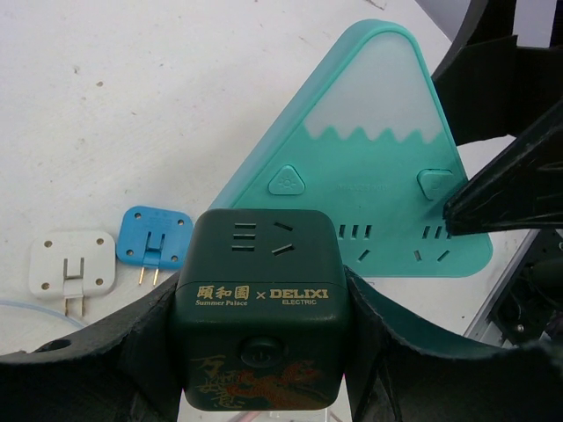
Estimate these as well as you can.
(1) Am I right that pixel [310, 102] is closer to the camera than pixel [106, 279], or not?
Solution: yep
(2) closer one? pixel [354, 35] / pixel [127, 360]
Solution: pixel [127, 360]
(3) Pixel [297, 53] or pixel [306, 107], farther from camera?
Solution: pixel [297, 53]
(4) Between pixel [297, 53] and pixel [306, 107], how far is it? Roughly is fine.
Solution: ~38 centimeters
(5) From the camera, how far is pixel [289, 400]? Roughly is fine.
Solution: ~11 centimeters
